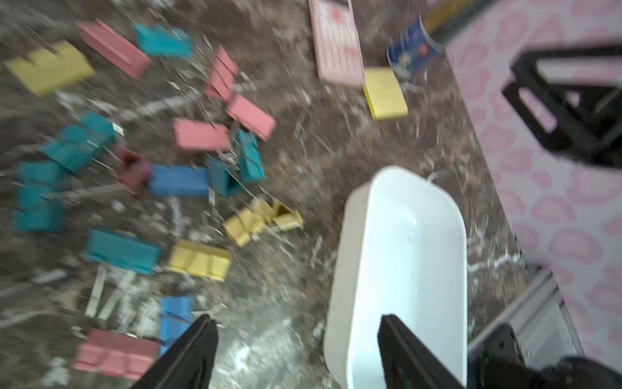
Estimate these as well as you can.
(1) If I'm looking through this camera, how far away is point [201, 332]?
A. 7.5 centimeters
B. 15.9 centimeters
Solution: A
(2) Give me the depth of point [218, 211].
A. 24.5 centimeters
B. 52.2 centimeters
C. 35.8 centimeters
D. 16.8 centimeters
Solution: A
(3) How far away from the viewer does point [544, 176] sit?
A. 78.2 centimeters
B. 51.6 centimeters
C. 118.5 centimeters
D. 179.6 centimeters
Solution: B
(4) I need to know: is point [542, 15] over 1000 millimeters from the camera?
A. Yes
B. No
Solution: B
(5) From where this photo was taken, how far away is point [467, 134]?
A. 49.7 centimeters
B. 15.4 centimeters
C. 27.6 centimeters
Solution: A
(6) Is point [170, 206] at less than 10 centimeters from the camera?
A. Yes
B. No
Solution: B
